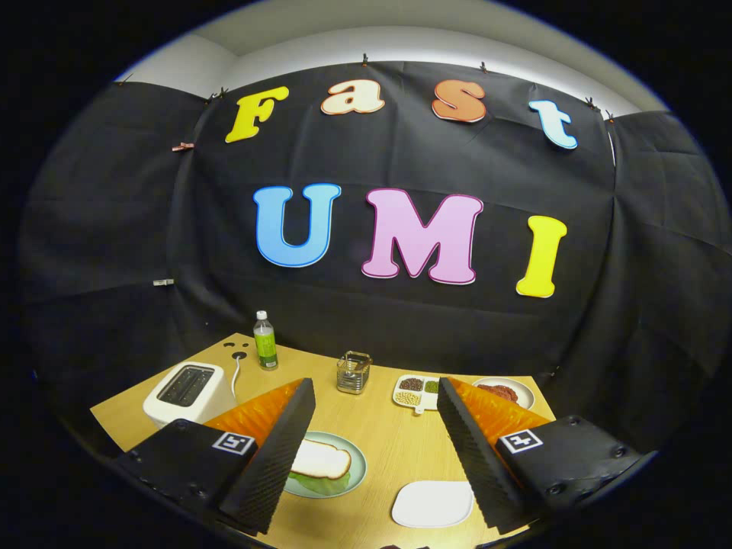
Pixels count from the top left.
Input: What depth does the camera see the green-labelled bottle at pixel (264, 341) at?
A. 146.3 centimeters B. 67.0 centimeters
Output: B. 67.0 centimeters
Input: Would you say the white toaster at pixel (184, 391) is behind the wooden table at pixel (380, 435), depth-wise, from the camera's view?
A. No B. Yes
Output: A. No
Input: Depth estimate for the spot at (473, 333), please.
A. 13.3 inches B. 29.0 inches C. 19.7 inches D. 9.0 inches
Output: B. 29.0 inches
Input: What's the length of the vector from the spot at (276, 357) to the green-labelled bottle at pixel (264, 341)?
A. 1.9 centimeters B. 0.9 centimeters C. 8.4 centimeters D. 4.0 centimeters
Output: C. 8.4 centimeters
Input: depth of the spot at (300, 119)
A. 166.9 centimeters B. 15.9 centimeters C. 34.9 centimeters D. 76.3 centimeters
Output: D. 76.3 centimeters
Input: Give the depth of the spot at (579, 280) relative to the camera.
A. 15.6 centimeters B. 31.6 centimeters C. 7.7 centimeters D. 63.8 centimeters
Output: D. 63.8 centimeters
